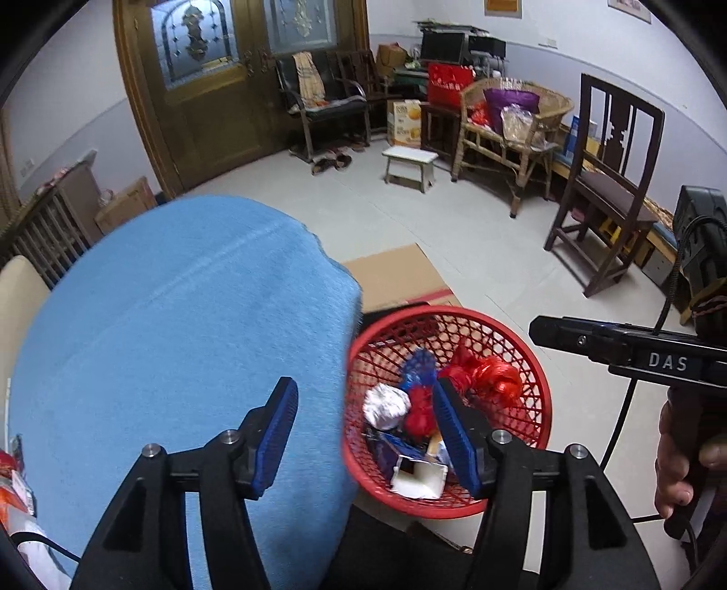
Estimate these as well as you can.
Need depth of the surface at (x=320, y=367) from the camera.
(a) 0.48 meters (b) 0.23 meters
(b) 0.23 meters
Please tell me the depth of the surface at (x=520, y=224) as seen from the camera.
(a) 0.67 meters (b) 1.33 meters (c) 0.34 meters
(b) 1.33 meters
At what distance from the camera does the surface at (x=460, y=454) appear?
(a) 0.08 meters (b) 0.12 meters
(a) 0.08 meters
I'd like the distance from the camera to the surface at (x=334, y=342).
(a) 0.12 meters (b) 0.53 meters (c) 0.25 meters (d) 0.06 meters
(c) 0.25 meters
